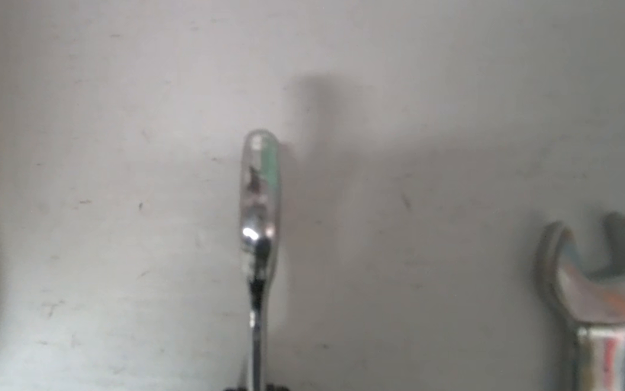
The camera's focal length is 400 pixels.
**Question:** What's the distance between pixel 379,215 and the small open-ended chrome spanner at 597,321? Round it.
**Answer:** About 5 cm

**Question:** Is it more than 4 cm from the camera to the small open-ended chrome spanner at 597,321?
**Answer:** Yes

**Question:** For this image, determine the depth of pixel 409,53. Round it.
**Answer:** About 10 cm

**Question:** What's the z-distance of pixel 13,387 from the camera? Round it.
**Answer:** About 9 cm

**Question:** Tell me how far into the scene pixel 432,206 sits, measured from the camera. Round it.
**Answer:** About 10 cm

